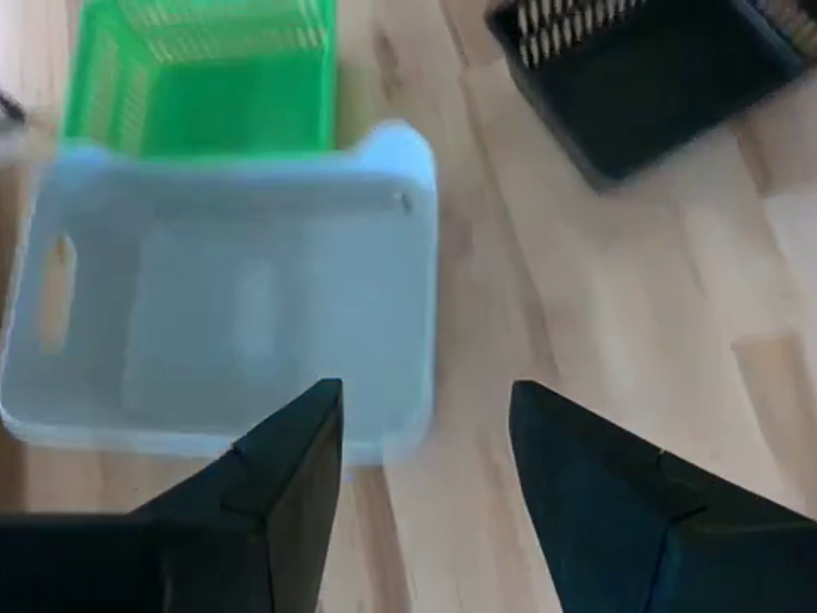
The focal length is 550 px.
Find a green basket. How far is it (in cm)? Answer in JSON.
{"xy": [206, 75], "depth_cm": 35.1}
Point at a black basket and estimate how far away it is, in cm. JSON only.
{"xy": [634, 68], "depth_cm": 30.6}
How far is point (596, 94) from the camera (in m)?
0.306
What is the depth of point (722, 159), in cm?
28.8
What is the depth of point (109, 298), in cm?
32.8
